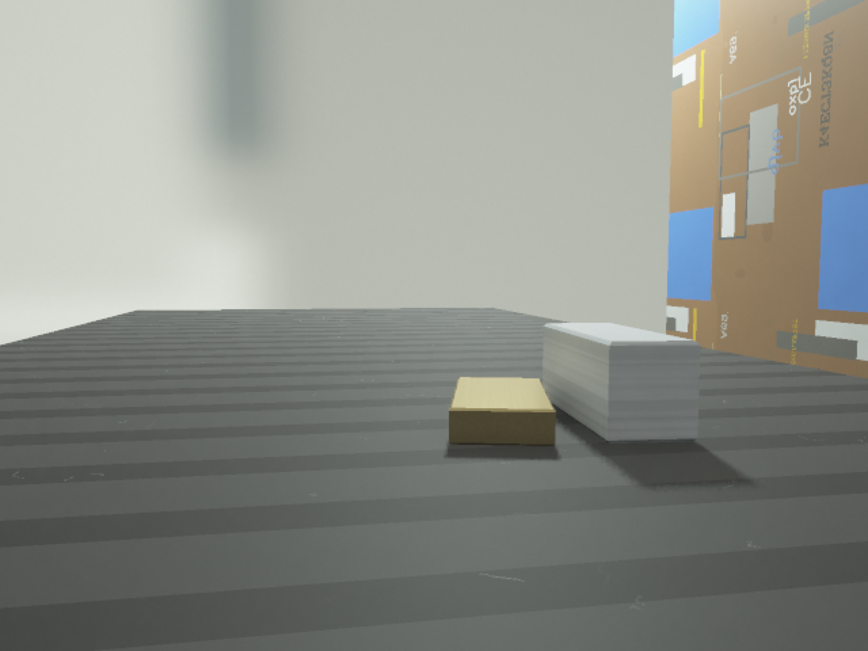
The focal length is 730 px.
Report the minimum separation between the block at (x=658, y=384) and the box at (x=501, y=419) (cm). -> 0.5 cm
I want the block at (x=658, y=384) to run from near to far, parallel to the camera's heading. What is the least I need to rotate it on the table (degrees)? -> 6 degrees
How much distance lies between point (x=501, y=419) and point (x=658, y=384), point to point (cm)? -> 5.2 cm
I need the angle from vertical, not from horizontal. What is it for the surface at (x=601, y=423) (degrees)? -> 0 degrees
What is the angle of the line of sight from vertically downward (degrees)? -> 86 degrees
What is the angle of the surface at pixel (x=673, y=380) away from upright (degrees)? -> 0 degrees
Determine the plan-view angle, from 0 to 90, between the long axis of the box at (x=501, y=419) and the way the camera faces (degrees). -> 4 degrees
